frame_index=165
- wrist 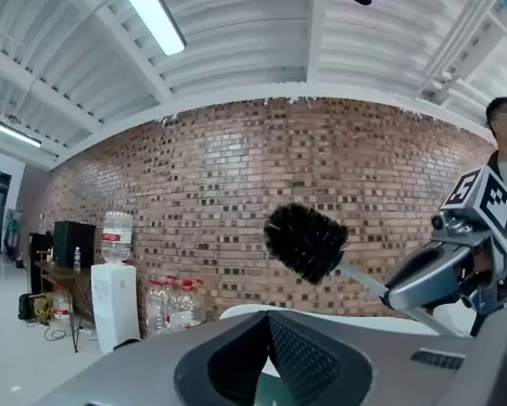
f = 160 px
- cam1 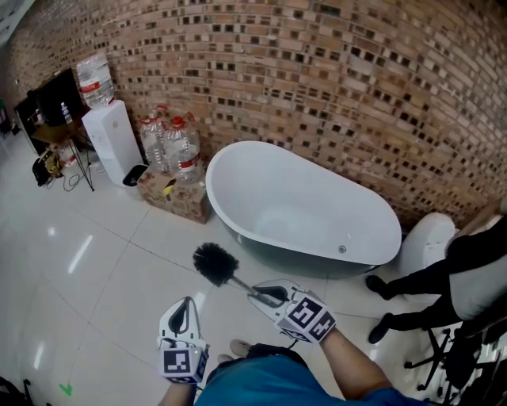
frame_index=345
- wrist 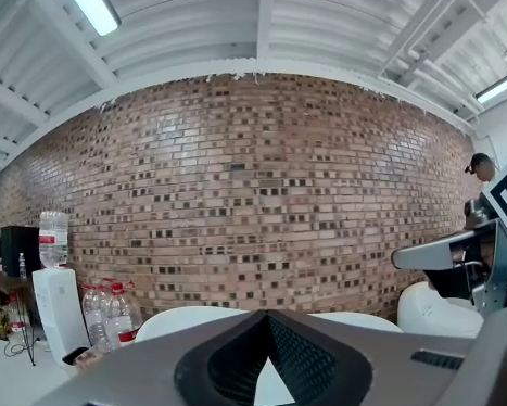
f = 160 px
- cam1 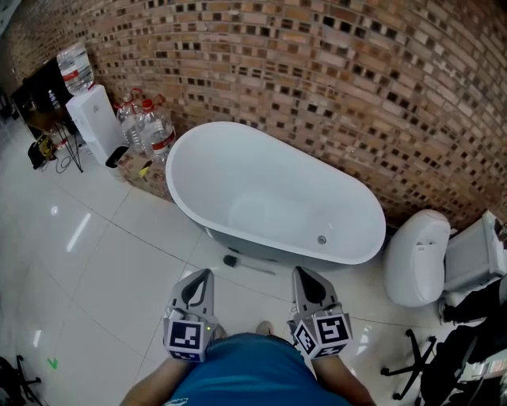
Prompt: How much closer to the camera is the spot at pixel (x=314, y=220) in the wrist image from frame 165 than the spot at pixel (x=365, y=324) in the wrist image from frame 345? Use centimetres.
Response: 52.3 centimetres.

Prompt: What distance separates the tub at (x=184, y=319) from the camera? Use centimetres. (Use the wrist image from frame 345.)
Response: 75.0 centimetres.

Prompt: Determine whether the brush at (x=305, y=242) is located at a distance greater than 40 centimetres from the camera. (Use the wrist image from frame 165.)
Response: No.

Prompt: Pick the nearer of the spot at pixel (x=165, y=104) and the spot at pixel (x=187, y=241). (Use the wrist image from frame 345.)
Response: The spot at pixel (x=187, y=241).

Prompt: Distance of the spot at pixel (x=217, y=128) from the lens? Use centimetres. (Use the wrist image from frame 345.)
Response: 118.0 centimetres.

